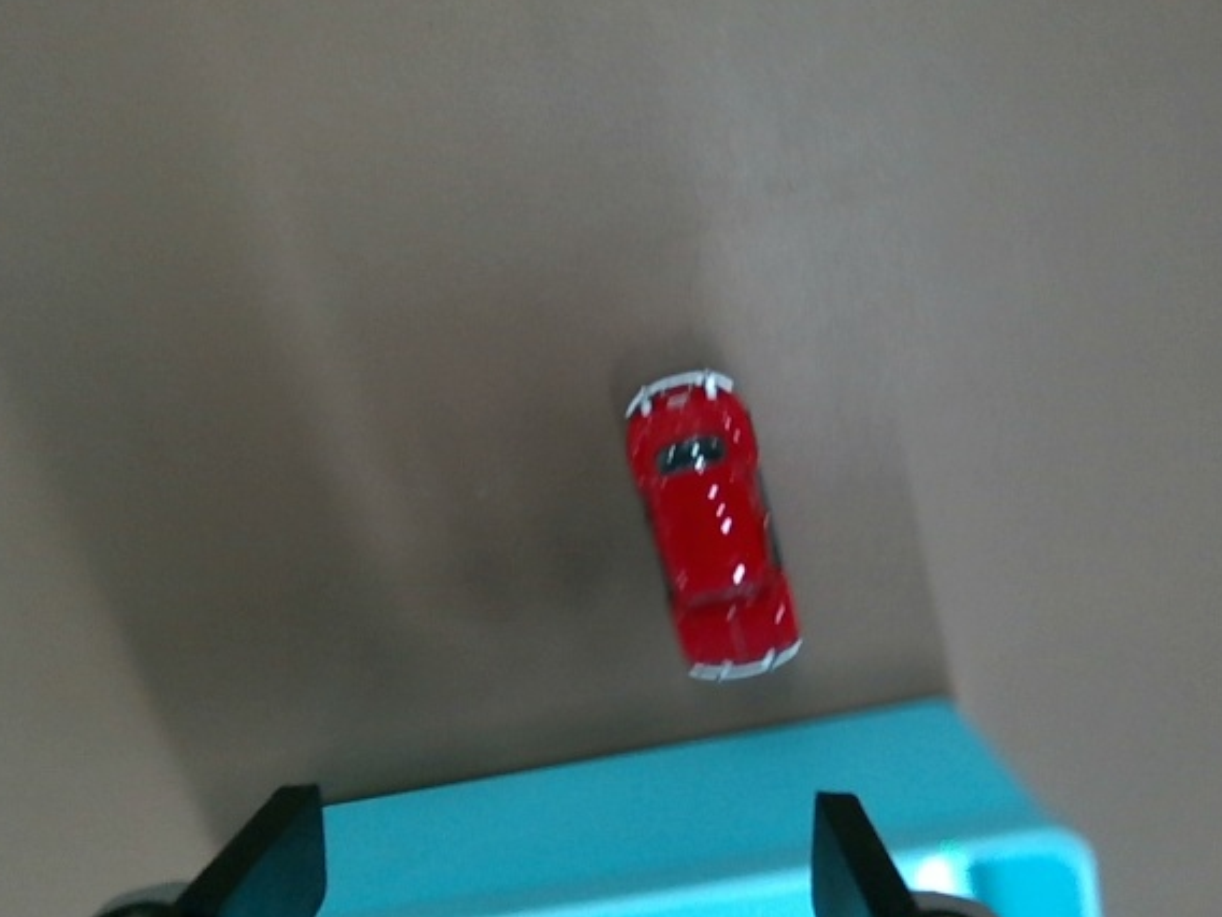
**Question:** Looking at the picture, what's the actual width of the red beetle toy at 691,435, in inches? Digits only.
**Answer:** 1.6

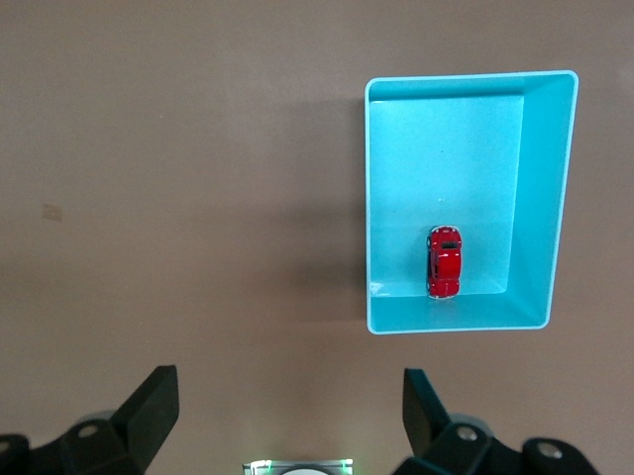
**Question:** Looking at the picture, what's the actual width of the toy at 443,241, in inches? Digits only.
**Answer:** 1.7

